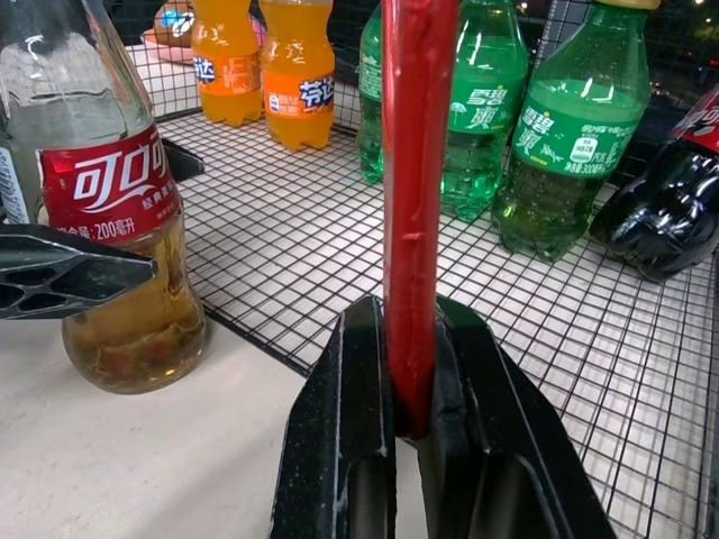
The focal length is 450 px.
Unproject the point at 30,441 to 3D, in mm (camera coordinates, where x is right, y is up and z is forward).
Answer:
(-126, -67, 170)

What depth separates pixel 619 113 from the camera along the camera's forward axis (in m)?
0.231

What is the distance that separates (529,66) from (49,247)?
29.0 centimetres

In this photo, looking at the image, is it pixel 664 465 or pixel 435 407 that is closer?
pixel 435 407

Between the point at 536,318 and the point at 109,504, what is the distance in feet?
0.709

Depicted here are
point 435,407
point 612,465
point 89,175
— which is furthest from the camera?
point 612,465

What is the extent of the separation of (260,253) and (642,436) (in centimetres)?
21.7

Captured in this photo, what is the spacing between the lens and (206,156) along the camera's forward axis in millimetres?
379

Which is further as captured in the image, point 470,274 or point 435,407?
point 470,274

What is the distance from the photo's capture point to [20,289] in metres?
0.126

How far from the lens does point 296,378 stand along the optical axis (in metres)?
0.201

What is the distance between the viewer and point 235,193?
332 millimetres

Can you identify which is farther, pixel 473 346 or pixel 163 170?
pixel 163 170

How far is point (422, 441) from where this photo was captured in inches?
2.79

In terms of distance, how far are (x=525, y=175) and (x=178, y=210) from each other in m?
0.200

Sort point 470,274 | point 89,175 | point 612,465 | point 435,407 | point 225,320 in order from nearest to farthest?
1. point 435,407
2. point 89,175
3. point 612,465
4. point 225,320
5. point 470,274

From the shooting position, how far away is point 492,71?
0.863ft

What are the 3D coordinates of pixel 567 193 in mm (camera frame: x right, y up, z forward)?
(124, 44, 257)

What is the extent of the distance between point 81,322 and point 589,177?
26.1 centimetres

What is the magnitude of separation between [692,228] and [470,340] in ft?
0.801

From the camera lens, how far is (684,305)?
0.862 feet

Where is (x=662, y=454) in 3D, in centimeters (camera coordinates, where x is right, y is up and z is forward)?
(12.8, -7.7, 18.2)

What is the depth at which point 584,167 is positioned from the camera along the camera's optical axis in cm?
24.5
